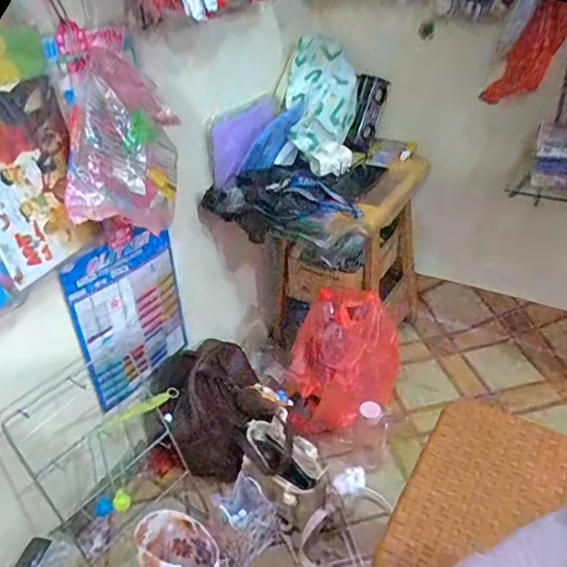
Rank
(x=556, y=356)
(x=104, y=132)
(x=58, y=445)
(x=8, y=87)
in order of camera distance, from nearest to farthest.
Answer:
(x=8, y=87) → (x=104, y=132) → (x=58, y=445) → (x=556, y=356)

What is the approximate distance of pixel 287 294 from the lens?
4.233ft

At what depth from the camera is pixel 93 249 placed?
842 mm

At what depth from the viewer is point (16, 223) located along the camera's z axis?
67.6 cm

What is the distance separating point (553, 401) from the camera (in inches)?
50.28

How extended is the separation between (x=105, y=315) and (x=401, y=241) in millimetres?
780

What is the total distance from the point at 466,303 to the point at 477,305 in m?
0.030

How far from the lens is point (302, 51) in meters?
1.091

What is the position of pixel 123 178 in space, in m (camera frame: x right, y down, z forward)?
(-0.243, -0.160, 0.768)

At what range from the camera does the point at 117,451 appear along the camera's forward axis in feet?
3.681

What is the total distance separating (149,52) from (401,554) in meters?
0.807

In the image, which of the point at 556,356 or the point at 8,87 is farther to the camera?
the point at 556,356

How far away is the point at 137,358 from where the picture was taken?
3.403ft

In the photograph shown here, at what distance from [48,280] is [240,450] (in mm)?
540

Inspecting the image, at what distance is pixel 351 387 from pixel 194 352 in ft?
1.235

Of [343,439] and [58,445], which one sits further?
[343,439]

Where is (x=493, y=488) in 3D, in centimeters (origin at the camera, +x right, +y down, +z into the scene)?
(23.9, 23.4, 57.3)

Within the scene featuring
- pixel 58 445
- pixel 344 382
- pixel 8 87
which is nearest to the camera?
pixel 8 87

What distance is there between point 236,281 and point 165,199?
49.4 cm

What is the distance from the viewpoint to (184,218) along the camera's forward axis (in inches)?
45.35

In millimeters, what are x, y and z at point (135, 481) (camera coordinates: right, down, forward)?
(-329, 440, 1120)

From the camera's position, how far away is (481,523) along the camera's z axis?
21.15 inches

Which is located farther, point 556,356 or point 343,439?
point 556,356
